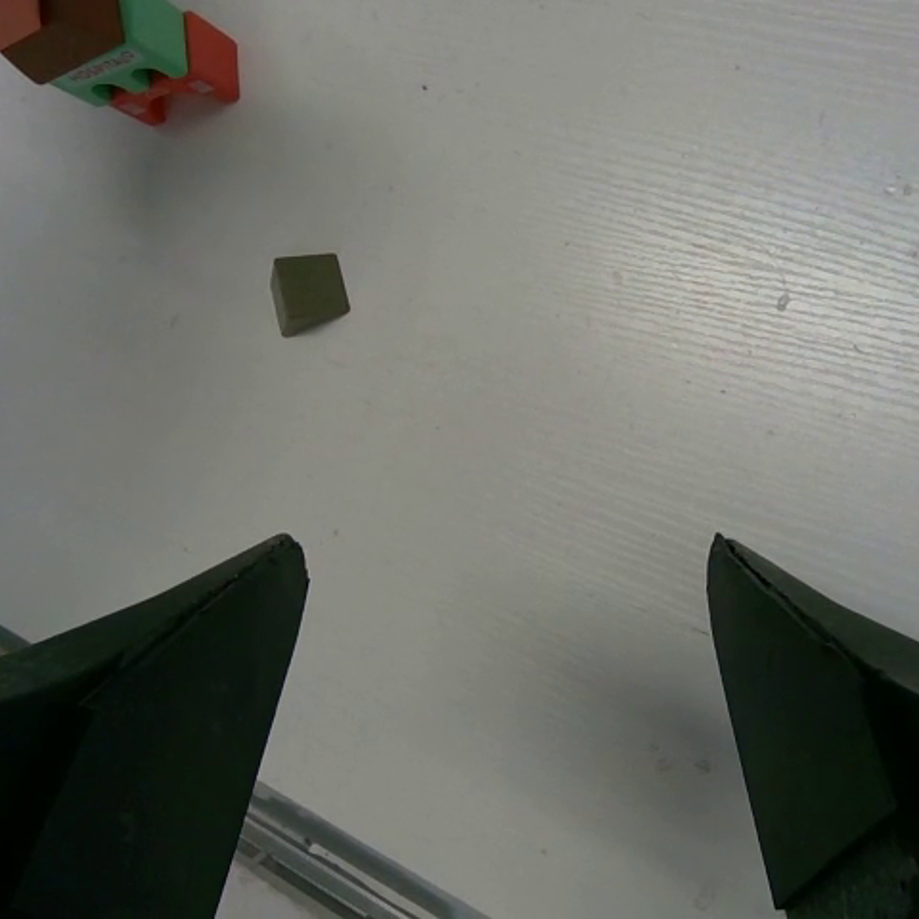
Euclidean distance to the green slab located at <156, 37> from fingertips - 31.3 centimetres
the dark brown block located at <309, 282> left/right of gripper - Left
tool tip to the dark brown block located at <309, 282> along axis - 19.9 centimetres
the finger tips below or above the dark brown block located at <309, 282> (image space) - Below
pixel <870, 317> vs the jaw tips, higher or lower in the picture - Higher
